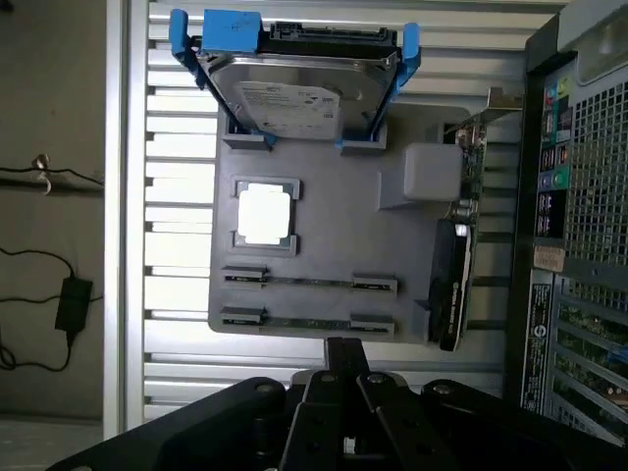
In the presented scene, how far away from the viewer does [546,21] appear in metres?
0.330

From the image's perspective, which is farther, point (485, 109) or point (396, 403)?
point (485, 109)

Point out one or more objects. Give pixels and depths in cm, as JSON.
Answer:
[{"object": "ram", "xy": [309, 322], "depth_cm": 33.7}, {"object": "grey tray", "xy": [334, 231], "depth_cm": 33.2}, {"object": "taller card", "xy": [452, 286], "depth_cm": 26.1}, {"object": "square CPU", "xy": [265, 215], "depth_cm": 31.9}, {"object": "hard drive", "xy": [295, 97], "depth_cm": 22.8}]

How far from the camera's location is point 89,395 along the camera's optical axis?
1172mm

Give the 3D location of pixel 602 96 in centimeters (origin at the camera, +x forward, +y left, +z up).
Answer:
(24.8, -18.8, 9.3)

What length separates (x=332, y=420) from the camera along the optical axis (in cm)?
8.3

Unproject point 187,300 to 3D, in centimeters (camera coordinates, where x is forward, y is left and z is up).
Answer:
(34.6, 11.2, -5.4)

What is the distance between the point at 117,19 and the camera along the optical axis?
335mm

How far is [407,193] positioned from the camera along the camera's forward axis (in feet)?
0.645

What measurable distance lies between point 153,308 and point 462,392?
1.013ft

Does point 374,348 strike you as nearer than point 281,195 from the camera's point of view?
No

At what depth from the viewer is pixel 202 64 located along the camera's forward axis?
0.649 ft

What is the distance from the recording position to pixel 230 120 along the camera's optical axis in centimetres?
29.1

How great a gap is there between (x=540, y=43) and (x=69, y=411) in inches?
57.04

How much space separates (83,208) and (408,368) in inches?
44.87

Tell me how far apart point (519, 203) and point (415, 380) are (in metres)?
0.176

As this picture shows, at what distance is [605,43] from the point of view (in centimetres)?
24.8

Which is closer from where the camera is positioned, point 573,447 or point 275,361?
point 573,447
